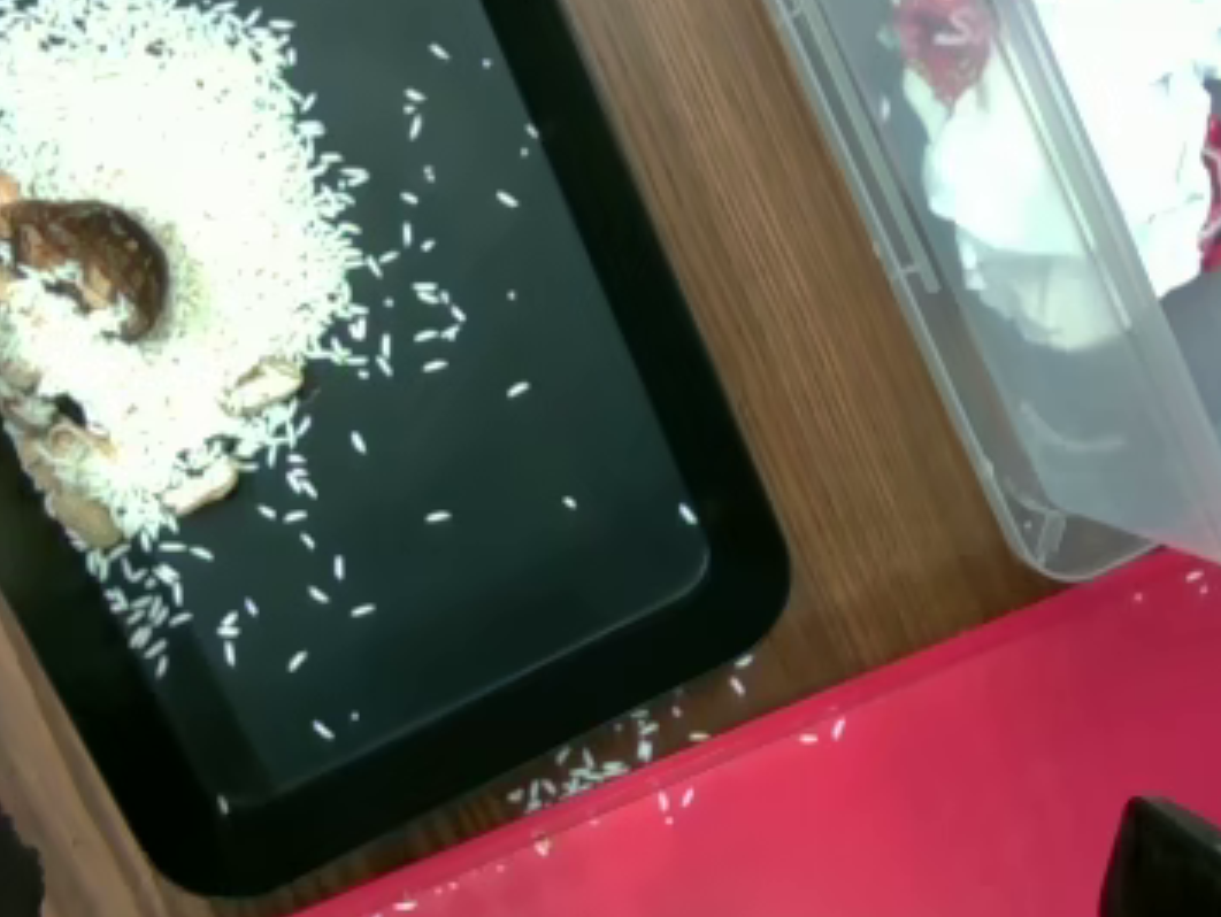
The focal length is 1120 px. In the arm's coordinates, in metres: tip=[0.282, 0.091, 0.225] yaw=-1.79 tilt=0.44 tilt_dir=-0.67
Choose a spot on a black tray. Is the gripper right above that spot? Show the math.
Black tray: at (557, 611)
Going straight down, the gripper lands at: (402, 521)
Gap right in the picture ≈ 0.046 m
Gap up in the picture ≈ -0.029 m
Picture right, in the arm's axes = (cos(yaw), sin(yaw)) = (cos(-1.79), sin(-1.79)) = (-0.217, -0.976)
Picture up, in the arm's axes = (-sin(yaw), cos(yaw)) = (0.976, -0.217)
Move = gap right * picture right + gap up * picture up = 0.046 * (-0.217, -0.976) + (-0.029) * (0.976, -0.217) = (-0.038, -0.039) m
Goal = tip + move = (0.282, 0.091) + (-0.038, -0.039) = (0.244, 0.052) m
Length of the move = sqrt((-0.038)^2 + (-0.039)^2) = 0.054 m
Lined up (within 0.02 m)? 0.054 >= 0.02, so no
